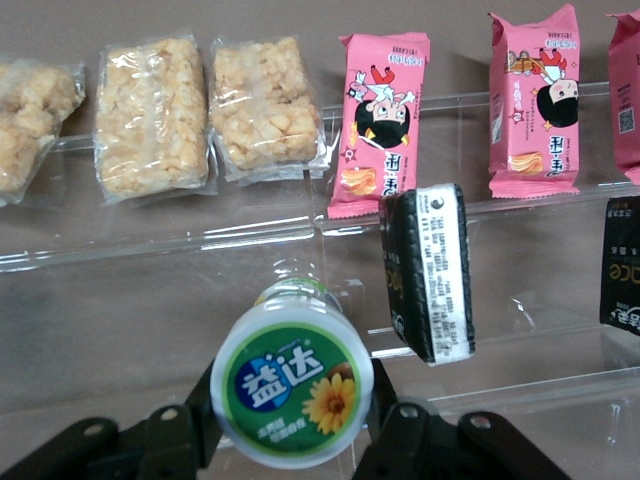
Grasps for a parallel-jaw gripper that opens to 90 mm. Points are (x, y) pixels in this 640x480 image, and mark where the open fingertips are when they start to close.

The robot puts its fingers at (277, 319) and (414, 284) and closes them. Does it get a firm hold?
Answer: No

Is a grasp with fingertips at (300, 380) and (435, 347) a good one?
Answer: No

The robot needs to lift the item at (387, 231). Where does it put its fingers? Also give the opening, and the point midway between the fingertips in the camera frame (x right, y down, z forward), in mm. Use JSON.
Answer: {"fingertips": [[350, 290], [482, 251]], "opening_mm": 68, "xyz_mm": [45, 14, 187]}

